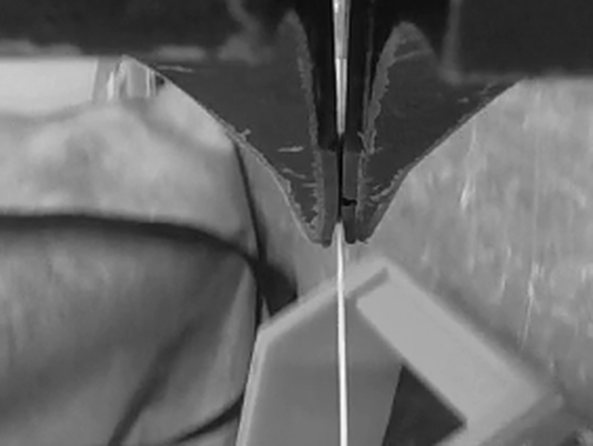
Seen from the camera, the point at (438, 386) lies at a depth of 11.2 in.
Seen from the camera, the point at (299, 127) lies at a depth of 3.8 in.
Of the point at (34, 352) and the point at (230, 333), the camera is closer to the point at (34, 352).
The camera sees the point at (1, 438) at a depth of 16.8 in.
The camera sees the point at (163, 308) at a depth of 18.9 in.
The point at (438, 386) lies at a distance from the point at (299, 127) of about 8.1 in.
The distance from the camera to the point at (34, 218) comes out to 18.0 in.
